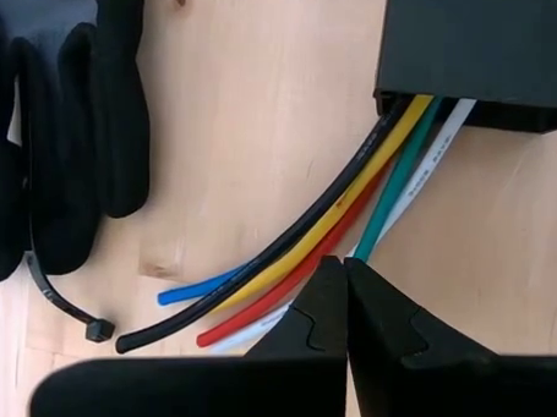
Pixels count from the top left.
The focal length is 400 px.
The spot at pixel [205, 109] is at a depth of 14.3 centimetres.
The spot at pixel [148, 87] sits 14.7 centimetres from the camera.
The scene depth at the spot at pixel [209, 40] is 14.2 centimetres.
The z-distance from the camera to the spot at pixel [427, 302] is 12.6 centimetres.
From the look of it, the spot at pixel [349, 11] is 13.0 centimetres from the camera.
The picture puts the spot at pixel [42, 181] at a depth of 14.1 centimetres.
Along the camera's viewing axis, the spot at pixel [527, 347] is 11.9 centimetres out.
